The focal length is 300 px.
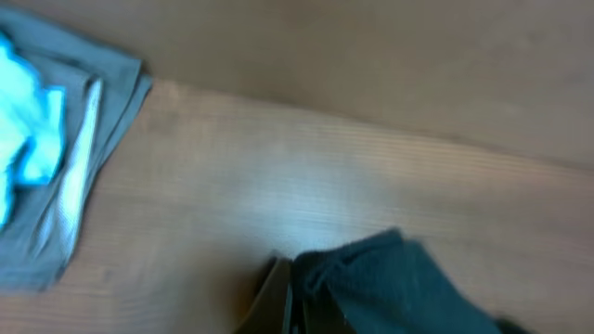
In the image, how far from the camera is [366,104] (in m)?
0.413

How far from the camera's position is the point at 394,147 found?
466 mm

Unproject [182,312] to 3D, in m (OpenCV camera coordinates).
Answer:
(-0.133, 0.165, 0.343)

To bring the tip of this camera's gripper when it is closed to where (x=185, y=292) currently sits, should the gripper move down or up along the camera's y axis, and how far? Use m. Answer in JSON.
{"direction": "down", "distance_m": 0.111}

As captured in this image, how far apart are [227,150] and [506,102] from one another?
0.359 metres

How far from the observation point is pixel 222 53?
33.7 cm

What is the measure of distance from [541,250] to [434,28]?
0.420 m

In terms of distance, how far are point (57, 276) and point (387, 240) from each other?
0.393 m

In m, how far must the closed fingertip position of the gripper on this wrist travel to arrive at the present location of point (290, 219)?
0.306

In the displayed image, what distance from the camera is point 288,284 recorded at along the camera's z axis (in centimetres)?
7.5

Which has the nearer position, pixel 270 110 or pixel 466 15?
pixel 466 15

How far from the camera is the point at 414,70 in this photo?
328mm

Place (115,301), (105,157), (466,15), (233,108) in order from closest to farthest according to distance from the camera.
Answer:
(466,15), (115,301), (105,157), (233,108)

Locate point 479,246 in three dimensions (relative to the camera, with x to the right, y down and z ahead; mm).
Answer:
(272, 118, 450)

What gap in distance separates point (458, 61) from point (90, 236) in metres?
0.447

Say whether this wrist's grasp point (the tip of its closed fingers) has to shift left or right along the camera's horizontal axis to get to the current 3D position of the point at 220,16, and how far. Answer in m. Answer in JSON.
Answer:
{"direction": "left", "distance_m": 0.072}

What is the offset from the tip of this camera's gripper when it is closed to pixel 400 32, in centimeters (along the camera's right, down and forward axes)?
(9.5, -15.9, 18.2)

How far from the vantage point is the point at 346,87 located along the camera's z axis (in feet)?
1.245

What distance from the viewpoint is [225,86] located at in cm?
41.2

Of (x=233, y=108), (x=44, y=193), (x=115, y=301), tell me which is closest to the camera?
(x=44, y=193)

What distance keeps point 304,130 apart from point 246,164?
100 millimetres

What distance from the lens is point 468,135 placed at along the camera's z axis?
46.9 centimetres

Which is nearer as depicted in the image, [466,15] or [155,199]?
[466,15]

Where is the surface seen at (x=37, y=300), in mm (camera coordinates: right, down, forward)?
(-276, 140, 316)

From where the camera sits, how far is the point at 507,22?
0.825ft

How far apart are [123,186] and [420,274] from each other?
40.3 centimetres

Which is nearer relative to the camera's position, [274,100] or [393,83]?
[393,83]
